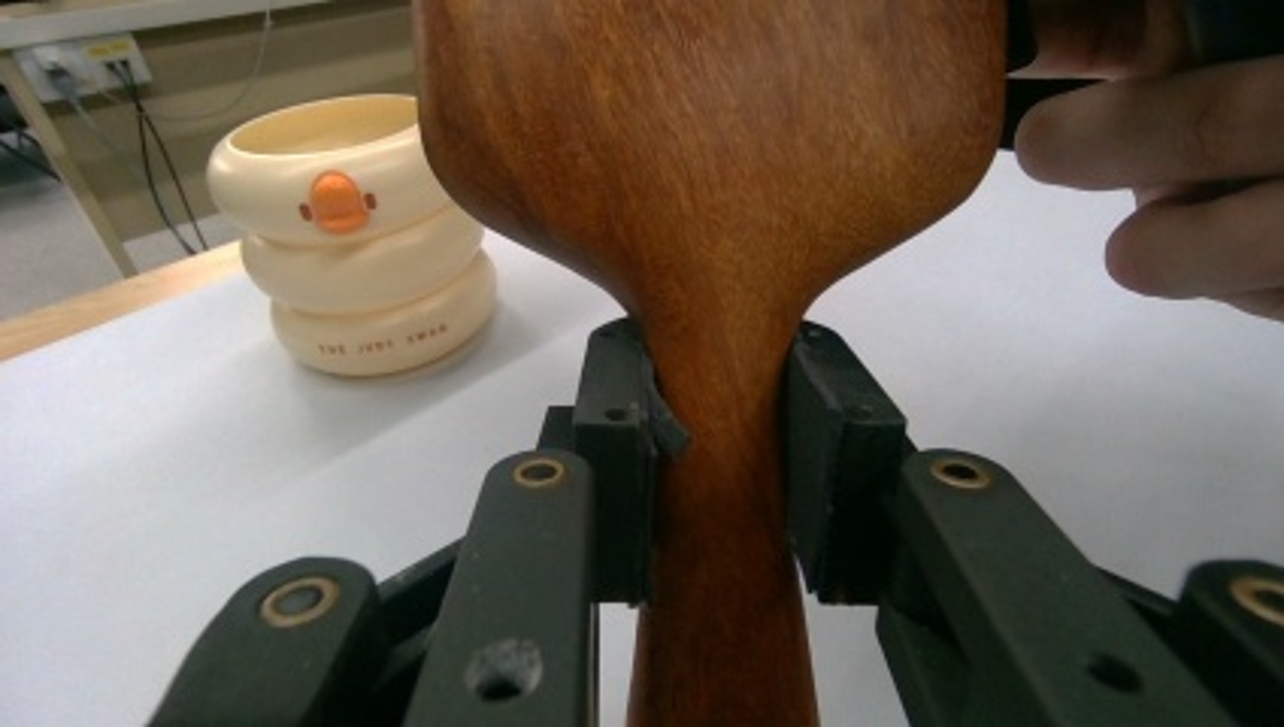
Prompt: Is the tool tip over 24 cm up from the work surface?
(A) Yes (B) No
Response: B

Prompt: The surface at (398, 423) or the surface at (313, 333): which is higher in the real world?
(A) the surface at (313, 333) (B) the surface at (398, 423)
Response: A

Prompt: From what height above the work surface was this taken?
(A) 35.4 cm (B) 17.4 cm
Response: B

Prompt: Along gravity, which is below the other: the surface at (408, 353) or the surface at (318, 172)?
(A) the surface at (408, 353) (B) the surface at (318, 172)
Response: A

